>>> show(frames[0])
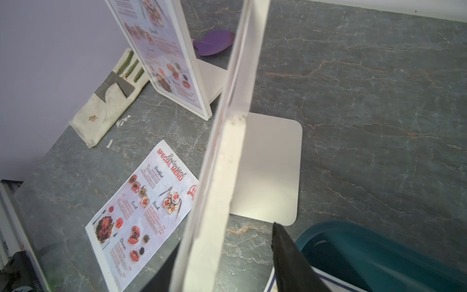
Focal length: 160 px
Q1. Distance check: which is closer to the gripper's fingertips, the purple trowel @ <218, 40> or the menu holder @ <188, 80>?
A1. The menu holder

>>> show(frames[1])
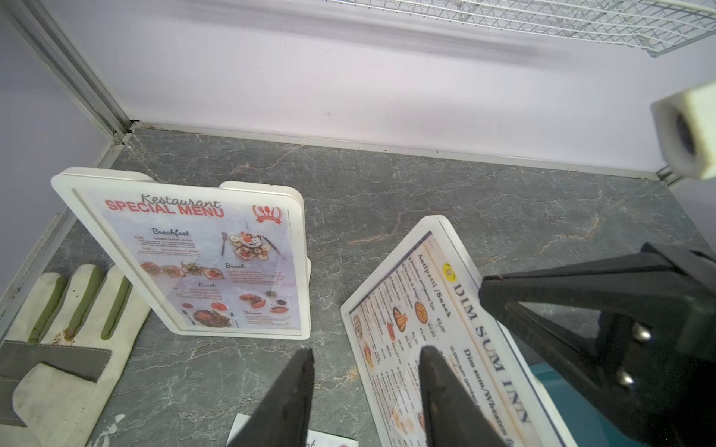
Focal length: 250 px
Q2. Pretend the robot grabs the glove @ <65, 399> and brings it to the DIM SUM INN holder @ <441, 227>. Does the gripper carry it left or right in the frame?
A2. Right

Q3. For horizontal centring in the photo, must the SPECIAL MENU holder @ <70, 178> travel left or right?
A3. Right

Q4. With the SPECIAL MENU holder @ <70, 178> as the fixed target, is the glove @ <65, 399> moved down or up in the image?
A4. Up

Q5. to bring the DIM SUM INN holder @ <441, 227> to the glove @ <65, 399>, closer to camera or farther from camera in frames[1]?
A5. Farther

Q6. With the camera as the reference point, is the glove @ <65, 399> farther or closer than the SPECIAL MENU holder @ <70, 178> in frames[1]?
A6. Farther

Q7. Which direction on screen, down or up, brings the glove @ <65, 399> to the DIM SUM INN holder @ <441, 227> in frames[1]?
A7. Up

